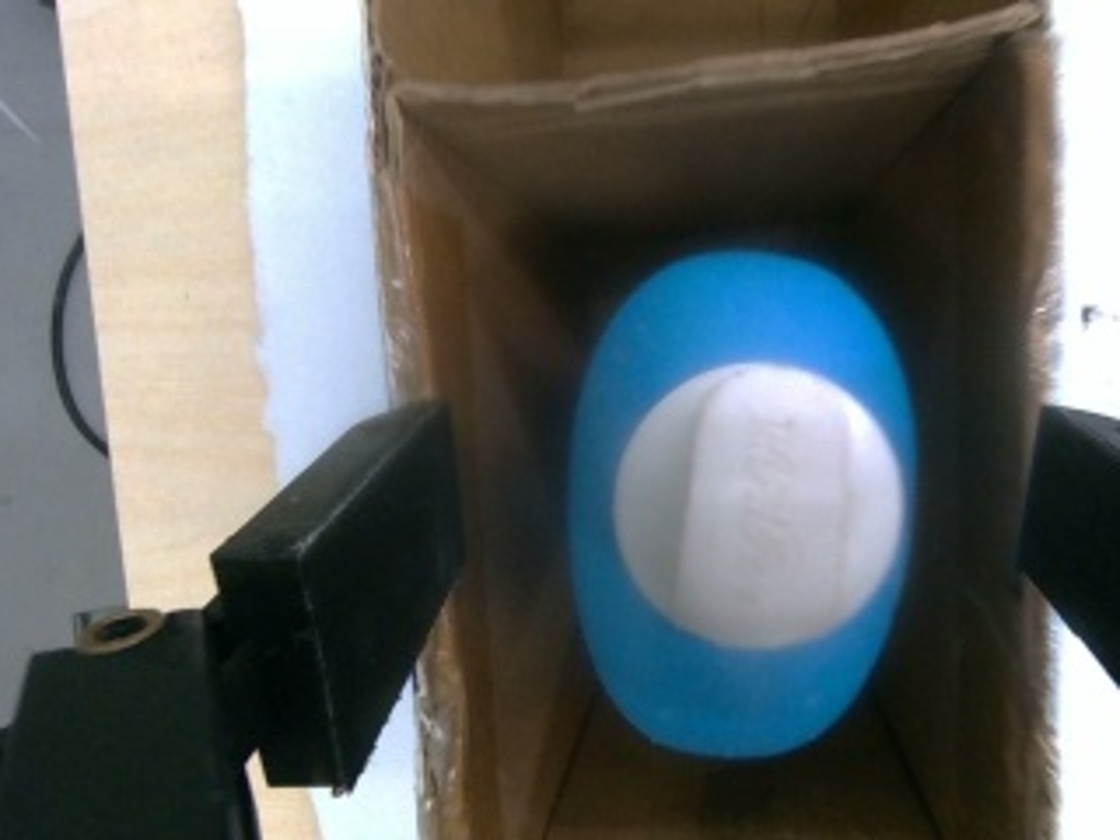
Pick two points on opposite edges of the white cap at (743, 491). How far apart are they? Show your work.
Real size ≈ 3.3 cm
Endpoints: (658, 406), (860, 608)
Size in pixels = √((860 - 658)² + (608 - 406)²) = 286 px
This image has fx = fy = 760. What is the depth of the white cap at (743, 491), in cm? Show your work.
Distance = focal length · real size / size in pixels = 760 · 3.3 / 286 = 8.8 cm
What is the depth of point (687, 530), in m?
0.084
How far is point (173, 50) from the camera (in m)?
0.298
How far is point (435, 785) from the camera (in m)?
0.131
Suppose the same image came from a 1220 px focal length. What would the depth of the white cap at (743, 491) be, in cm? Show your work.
Distance = focal length · real size / size in pixels = 1220 · 3.3 / 286 = 14.1 cm
